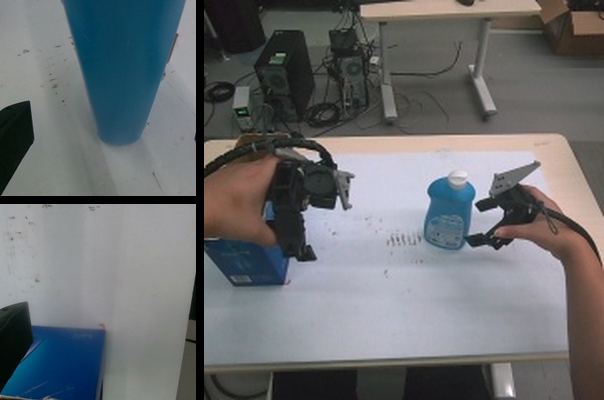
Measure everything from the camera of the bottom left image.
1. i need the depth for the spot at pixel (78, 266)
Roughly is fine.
around 11 inches
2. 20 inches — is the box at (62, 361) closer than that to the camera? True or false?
true
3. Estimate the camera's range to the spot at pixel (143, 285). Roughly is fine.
around 11 inches
